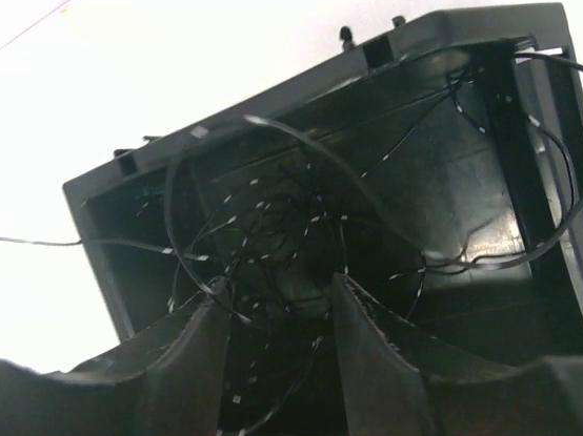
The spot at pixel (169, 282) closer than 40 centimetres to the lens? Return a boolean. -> True
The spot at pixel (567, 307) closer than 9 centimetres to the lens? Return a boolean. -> False
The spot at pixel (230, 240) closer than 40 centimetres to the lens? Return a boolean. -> True
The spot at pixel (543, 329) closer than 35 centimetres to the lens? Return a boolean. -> True
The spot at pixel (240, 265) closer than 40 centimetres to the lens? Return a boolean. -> True
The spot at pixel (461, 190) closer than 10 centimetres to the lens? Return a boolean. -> False
